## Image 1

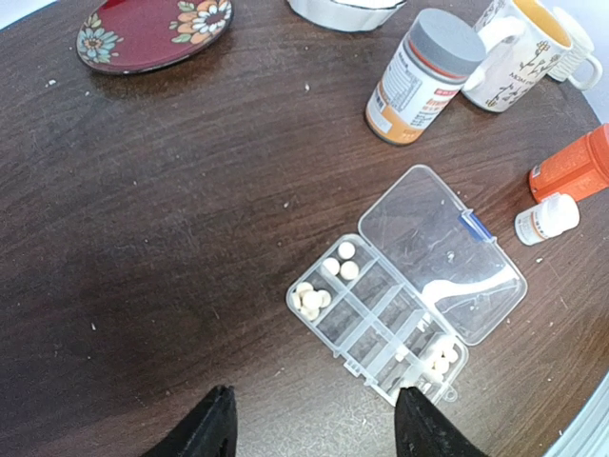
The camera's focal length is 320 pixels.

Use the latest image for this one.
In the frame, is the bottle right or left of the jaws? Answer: Right
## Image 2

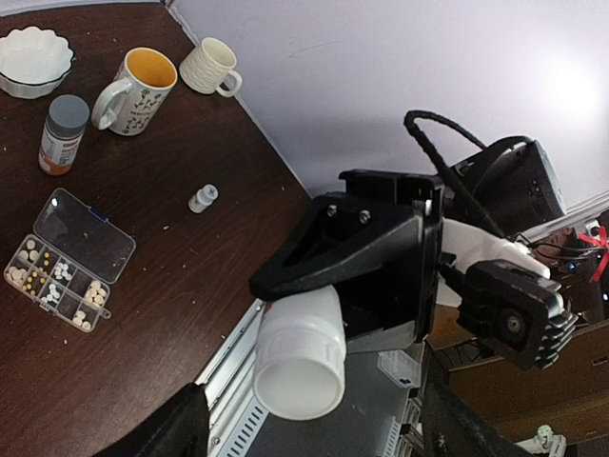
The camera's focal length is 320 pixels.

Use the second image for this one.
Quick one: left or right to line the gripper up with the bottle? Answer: Left
